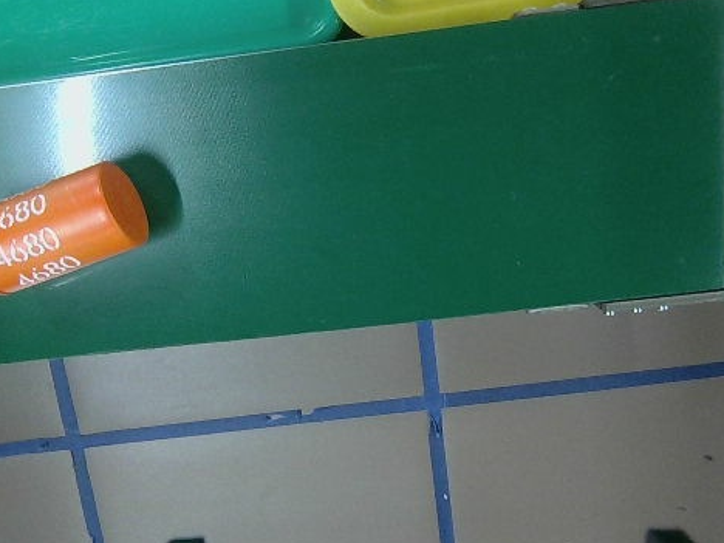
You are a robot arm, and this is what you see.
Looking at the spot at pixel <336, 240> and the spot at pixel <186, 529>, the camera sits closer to the spot at pixel <336, 240>.
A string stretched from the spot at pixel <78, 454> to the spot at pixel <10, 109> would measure 240 mm.
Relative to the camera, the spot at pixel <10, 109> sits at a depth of 383 mm.
